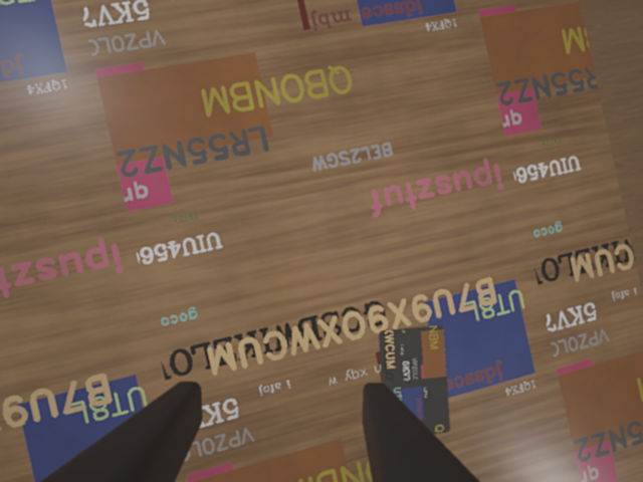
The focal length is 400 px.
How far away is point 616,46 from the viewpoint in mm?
1084

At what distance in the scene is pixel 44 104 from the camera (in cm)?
29.1

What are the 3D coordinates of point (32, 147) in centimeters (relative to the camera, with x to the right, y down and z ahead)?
(-20.8, -6.8, 28.9)

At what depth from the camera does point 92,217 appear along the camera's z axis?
0.962 feet

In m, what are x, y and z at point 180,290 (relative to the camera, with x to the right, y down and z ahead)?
(-0.106, 0.037, 0.300)

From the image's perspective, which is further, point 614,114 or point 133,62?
point 614,114

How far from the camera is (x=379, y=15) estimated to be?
1.063 feet

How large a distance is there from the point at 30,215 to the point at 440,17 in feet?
1.154

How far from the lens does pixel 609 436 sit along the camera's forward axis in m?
0.342

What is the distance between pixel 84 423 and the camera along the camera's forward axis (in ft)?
0.950

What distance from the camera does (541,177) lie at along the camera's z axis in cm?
33.9

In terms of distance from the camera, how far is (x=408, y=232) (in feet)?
1.061

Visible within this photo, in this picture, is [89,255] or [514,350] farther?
[514,350]

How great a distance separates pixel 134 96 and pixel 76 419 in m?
0.239

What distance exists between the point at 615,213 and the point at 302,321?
28.5cm

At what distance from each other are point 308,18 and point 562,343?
1.112 ft

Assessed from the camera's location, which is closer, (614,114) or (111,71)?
(111,71)

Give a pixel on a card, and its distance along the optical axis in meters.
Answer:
(417,373), 0.321 meters
